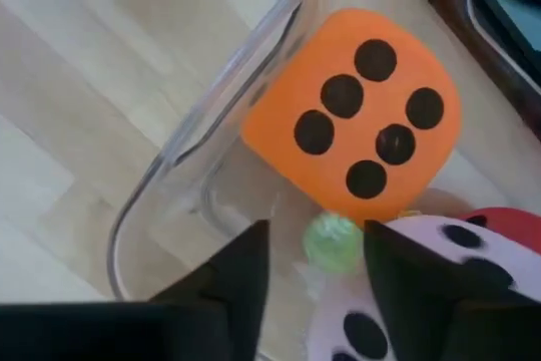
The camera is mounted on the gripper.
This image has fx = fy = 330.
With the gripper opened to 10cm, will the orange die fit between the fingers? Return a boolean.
True
